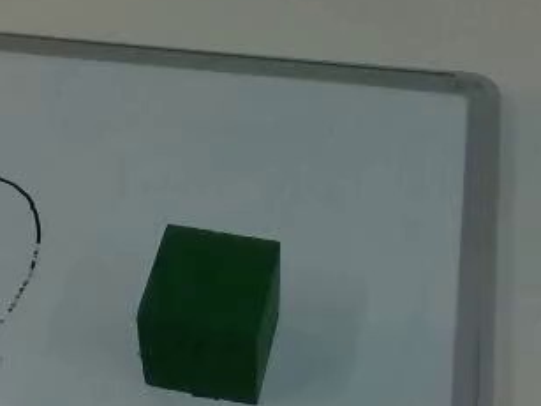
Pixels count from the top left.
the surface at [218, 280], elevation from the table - 5.2cm
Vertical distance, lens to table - 36.2cm
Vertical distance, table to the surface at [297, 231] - 0.0cm
